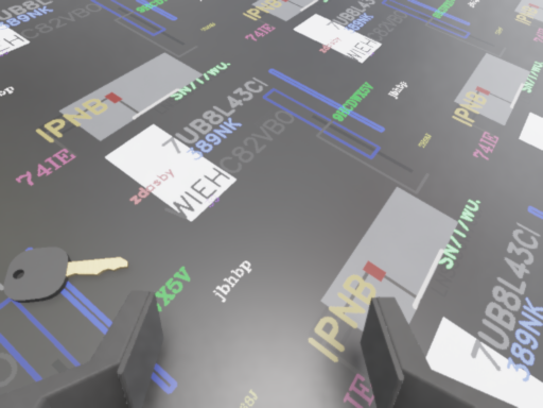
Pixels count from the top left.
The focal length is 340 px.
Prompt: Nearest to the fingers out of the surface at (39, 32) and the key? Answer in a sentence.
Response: The closer one is the key.

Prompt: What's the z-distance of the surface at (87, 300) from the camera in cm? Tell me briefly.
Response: Roughly 13.2 cm from the viewpoint.

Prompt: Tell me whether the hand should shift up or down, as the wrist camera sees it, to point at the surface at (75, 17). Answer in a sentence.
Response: The gripper should go up.

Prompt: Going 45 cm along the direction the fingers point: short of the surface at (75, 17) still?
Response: nope

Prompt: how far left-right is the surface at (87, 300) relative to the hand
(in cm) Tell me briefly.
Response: From here, 6.8 cm left.

